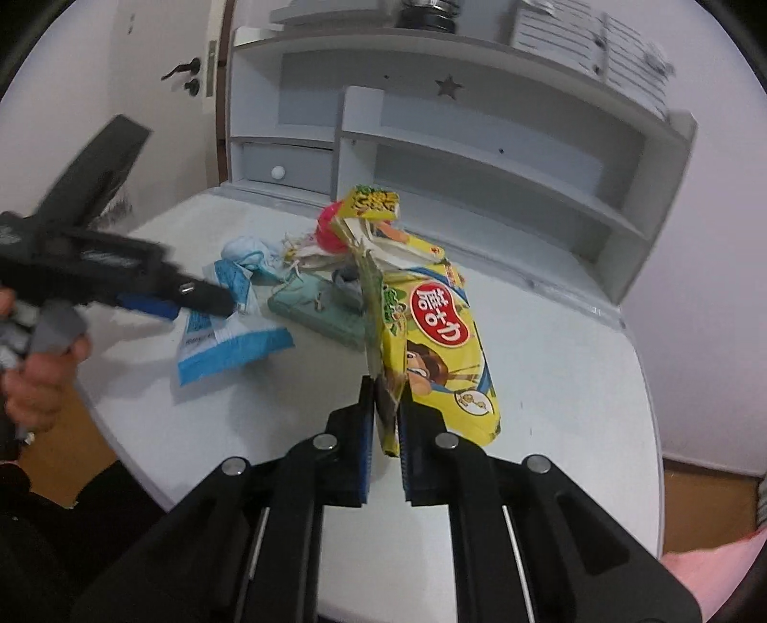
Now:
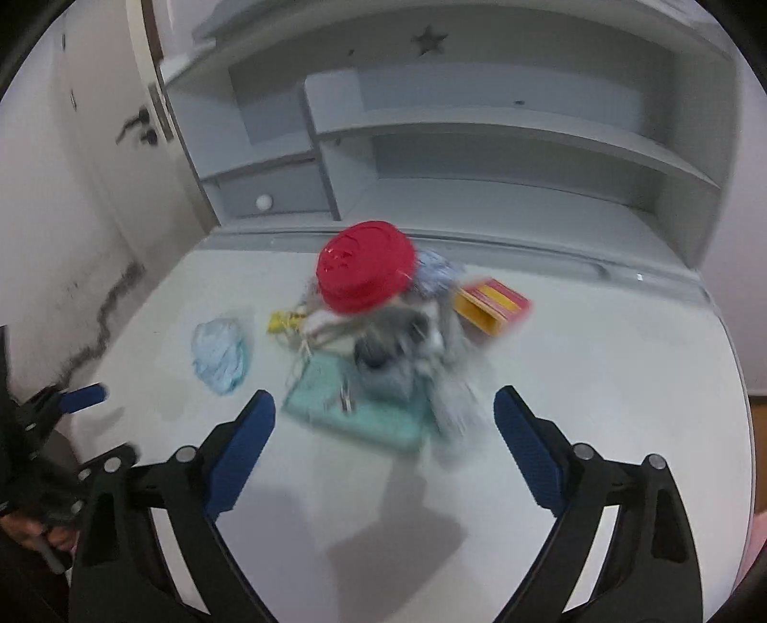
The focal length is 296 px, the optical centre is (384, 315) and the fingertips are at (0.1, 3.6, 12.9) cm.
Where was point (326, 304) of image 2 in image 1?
[319, 244]
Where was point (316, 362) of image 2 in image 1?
[301, 277]
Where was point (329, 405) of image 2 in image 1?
[305, 304]
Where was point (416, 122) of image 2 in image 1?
[417, 144]
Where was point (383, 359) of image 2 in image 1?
[354, 277]
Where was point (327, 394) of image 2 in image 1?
[304, 297]
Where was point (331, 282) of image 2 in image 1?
[327, 227]
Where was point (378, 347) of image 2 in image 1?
[352, 269]
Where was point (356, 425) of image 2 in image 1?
[322, 319]
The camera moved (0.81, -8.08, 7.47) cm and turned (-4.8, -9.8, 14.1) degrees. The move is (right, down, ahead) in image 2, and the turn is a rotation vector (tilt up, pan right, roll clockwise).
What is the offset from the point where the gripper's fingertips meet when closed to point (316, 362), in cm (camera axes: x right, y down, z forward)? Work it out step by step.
Same point in image 1: (301, 277)
Lens distortion: small
With the camera's turn undone = (301, 277) rotated by (4.8, 9.8, -14.1) degrees = (343, 268)
Disparity in y = 268 - 362 = -94 px
Pixels from centre = 268 - 315 = -47 px
Depth = (focal length * move down - pixels from centre * move ahead) / disparity = (296 * (-8.08) - (-47) * 7.47) / (-94) = (-2391.68 - (-351.09)) / (-94) = -2040.59 / (-94) = 21.7 cm
Right of the camera ≈ -5.1 cm
Down from the camera ≈ 3.6 cm
From the fingertips = (right, down, depth) - fingertips = (-5.1, 3.6, 21.7) - (0.1, 3.6, 12.9) = (-5.2, 0.0, 8.8) cm
If I closed now, would that point be between the fingertips? no
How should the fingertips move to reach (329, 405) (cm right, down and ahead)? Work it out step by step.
Same point in image 1: (305, 304)
Lens distortion: small
With the camera's turn undone = (305, 304) rotated by (4.8, 9.8, -14.1) degrees = (353, 293)
Disparity in y = 293 - 405 = -112 px
Pixels from centre = 293 - 315 = -22 px
Depth = (focal length * move down - pixels from centre * move ahead) / disparity = (296 * (-8.08) - (-22) * 7.47) / (-112) = (-2391.68 - (-164.34)) / (-112) = -2227.34 / (-112) = 19.9 cm
Right of the camera ≈ -3.9 cm
Down from the camera ≈ 6.4 cm
From the fingertips = (right, down, depth) - fingertips = (-3.9, 6.4, 19.9) - (0.1, 3.6, 12.9) = (-4.0, 2.8, 7.0) cm
If I closed now, would that point be between the fingertips? no
